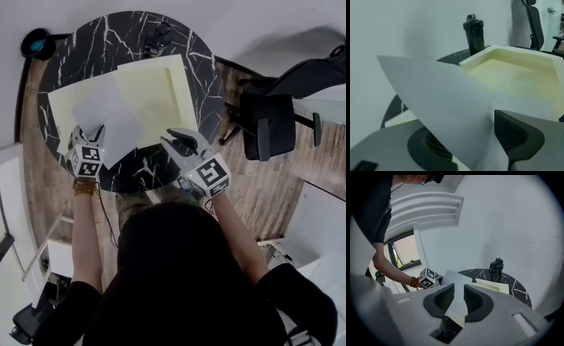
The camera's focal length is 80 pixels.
### Which object has the greater depth, the surface at <416, 35> or the surface at <441, 49>?
The surface at <441, 49>.

### How far are the surface at <509, 100> and the surface at <441, 49> from each other? Measure in inches.
25.5 in.

### How far is the surface at <548, 80> from me, looking through this camera? Measure in inches.
7.4 in.

### Estimate depth: the surface at <542, 105>. Measure in inches.
6.1 in.

### Camera distance of the surface at <509, 100>? Measure in inches.
8.0 in.

